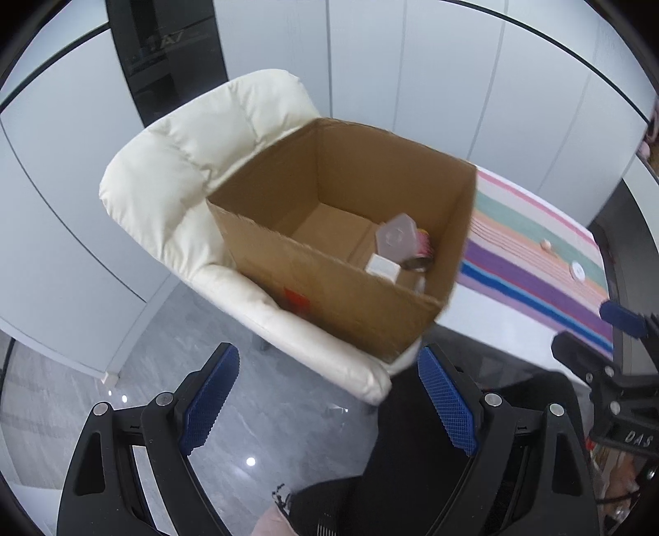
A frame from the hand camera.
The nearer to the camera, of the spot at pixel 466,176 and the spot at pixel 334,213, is the spot at pixel 466,176.
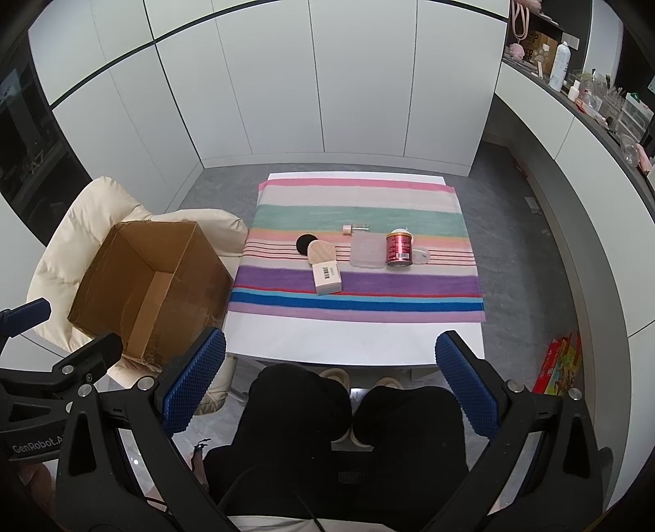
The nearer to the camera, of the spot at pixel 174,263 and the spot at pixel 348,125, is the spot at pixel 174,263.
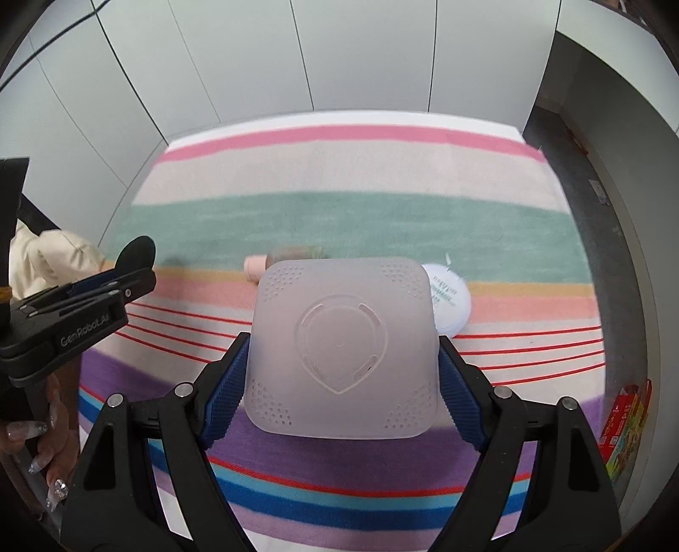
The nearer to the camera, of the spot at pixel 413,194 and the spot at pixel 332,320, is the spot at pixel 332,320.
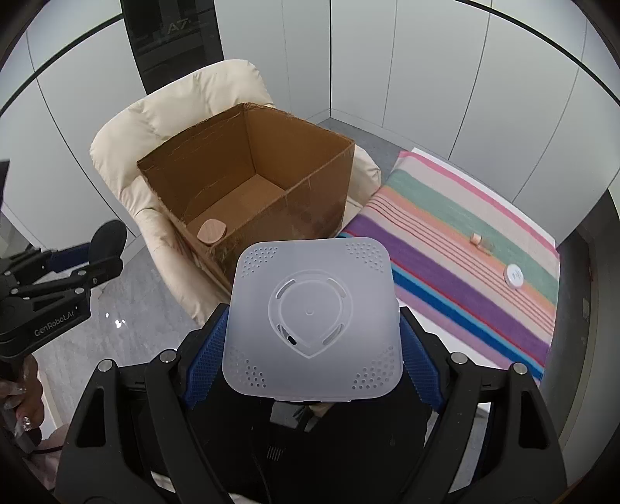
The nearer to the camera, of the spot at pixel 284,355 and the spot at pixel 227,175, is the spot at pixel 284,355.
